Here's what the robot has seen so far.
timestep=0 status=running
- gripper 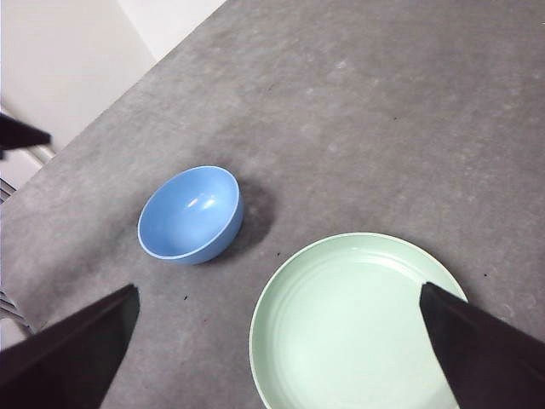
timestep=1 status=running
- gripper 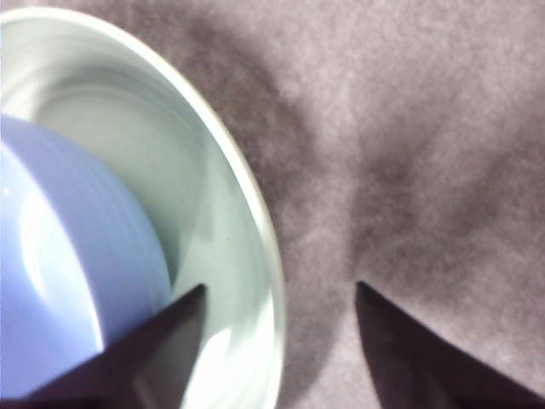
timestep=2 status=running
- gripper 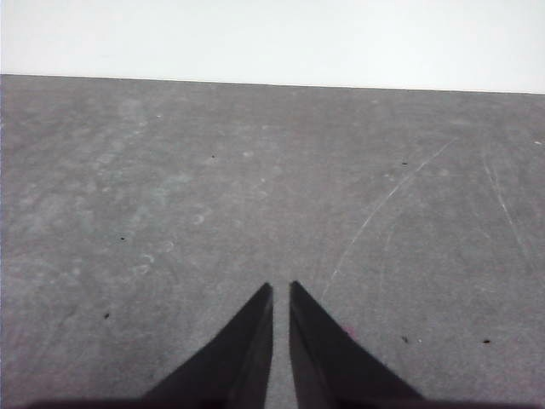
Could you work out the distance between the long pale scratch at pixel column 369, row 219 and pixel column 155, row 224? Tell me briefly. Approximately 19.5 centimeters.
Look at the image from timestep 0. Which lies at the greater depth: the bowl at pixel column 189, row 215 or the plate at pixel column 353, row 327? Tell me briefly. Probably the bowl.
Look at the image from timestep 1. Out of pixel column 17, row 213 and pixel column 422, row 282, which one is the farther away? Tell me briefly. Probably pixel column 17, row 213.
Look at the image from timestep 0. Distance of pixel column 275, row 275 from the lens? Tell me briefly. Its depth is about 39.8 centimeters.
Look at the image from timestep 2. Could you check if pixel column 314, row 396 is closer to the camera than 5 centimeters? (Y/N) N.
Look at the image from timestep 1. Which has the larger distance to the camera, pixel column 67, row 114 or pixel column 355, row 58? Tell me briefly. Pixel column 67, row 114, it's more distant.
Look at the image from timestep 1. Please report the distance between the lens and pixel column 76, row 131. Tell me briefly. Close to 15.9 centimeters.
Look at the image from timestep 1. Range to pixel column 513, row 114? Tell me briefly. 10.3 centimeters, roughly.
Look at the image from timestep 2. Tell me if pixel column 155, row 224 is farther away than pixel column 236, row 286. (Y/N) Y.
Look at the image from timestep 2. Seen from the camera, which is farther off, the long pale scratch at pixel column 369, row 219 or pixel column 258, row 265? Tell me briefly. That would be the long pale scratch at pixel column 369, row 219.
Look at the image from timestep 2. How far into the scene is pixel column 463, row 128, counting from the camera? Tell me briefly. 55.2 centimeters from the camera.
